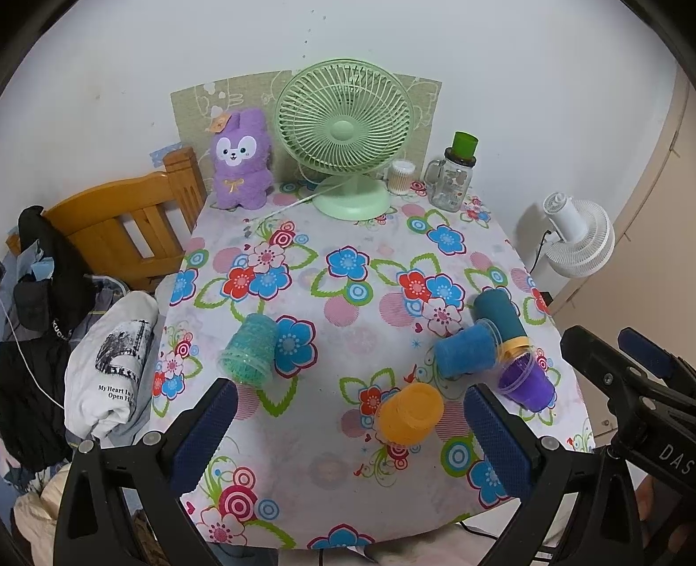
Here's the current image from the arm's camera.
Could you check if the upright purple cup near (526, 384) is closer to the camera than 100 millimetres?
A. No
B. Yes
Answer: A.
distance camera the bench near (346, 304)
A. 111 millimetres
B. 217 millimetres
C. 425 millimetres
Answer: C.
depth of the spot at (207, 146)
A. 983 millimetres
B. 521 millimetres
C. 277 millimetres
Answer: B.
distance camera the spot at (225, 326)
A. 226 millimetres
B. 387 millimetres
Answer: B.
